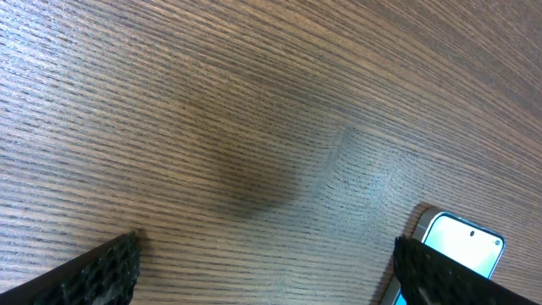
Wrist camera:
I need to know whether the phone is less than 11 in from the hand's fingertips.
Yes.
